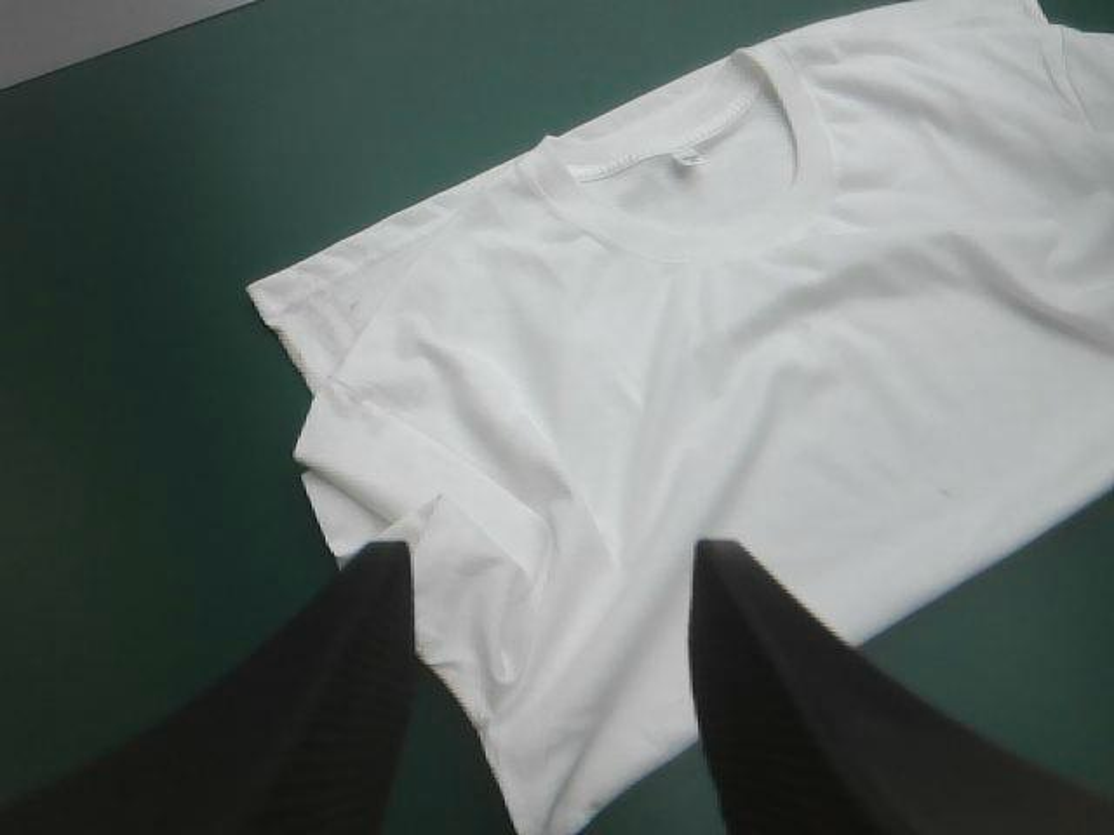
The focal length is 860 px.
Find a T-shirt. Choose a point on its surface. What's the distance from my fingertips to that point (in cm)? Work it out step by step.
Where the fingertips would meet: pixel (561, 600), depth ≈ 12.0 cm
T-shirt: pixel (787, 308), depth ≈ 47.1 cm
Ahead = object depth − fingertip depth = 47.1 − 12.0 = 35.1 cm
Right of the fingertips ≈ 12.8 cm
Down from the fingertips ≈ -6.8 cm
Straight-line distance = √(ahead² + right² + down²) = √(35.1² + 12.8² + (-6.8)²) = 38.0 cm
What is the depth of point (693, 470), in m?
0.428
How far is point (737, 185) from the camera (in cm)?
50.8
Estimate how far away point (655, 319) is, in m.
0.468
